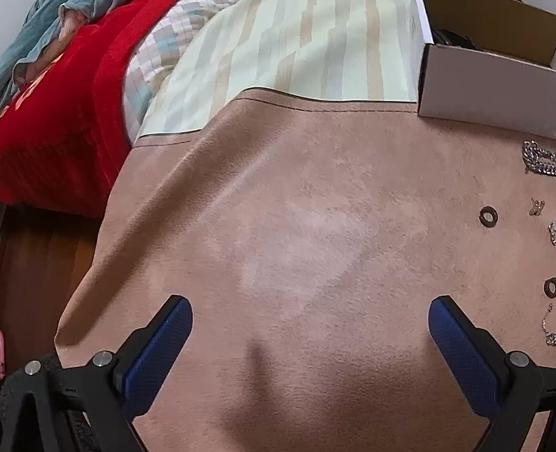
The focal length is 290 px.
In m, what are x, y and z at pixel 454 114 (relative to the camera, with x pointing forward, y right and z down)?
(0.176, 0.131, -0.084)

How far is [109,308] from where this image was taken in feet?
0.665

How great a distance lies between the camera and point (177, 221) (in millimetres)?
207

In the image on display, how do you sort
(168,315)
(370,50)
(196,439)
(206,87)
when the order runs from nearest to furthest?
(168,315) → (196,439) → (370,50) → (206,87)

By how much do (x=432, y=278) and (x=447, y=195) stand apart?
0.188 ft

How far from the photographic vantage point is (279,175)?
0.203m

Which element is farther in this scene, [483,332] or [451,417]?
[451,417]

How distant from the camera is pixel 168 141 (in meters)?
0.246

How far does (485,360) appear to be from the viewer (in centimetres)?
6.1

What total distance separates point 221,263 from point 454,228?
0.154 meters

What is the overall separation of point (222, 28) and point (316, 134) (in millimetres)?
232

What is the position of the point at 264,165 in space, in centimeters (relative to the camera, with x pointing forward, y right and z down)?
(20.8, -1.0, -4.4)

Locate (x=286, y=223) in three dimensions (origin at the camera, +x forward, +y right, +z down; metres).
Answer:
(0.190, 0.005, -0.001)

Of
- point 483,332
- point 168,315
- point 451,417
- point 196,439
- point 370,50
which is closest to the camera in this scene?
point 483,332

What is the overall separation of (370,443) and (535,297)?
5.38 inches

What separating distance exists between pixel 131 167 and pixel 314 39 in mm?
214

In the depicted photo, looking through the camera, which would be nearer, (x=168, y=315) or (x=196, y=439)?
(x=168, y=315)

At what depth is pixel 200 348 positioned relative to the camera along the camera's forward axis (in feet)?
0.573

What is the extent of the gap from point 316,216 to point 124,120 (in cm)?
26.9

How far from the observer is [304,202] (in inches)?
7.53

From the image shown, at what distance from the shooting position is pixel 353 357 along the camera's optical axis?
149 mm

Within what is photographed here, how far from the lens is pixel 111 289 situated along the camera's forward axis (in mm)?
201

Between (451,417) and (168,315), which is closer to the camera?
(168,315)
